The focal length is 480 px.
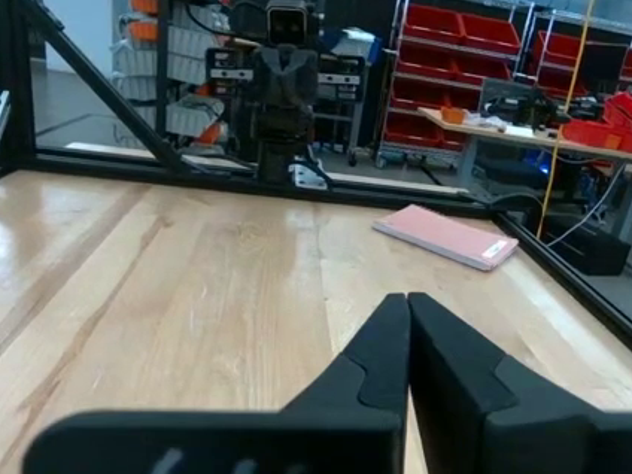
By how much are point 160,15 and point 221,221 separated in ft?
7.687

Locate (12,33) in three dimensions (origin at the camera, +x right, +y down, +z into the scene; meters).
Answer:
(-0.386, -0.260, 0.643)

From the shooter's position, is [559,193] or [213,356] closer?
[213,356]

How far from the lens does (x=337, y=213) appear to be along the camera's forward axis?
70.0 cm

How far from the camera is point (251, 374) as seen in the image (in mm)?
353

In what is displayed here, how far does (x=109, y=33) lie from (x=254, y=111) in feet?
14.563

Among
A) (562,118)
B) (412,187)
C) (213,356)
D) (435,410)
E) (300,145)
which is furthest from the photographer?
(562,118)

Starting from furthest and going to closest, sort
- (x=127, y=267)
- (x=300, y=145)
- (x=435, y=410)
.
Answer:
(x=300, y=145) > (x=127, y=267) > (x=435, y=410)

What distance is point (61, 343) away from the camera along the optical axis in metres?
0.365

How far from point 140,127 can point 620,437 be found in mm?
733

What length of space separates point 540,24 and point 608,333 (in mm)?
4576

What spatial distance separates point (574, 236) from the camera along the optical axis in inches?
115.06

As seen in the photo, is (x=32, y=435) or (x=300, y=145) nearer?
(x=32, y=435)

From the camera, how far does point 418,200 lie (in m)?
0.770

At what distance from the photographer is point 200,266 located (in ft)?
1.639

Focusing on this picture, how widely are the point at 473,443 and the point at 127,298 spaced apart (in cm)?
41.2

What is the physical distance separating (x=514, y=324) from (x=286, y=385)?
24.8cm

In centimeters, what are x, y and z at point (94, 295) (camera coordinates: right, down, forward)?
(-18.8, 5.0, 42.8)

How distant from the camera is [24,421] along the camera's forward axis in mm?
295

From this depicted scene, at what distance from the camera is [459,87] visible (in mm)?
4211

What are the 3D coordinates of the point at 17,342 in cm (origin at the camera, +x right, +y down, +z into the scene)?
(-21.2, 7.5, 36.1)

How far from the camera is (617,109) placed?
254.2cm

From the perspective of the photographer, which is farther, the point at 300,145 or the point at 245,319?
the point at 300,145
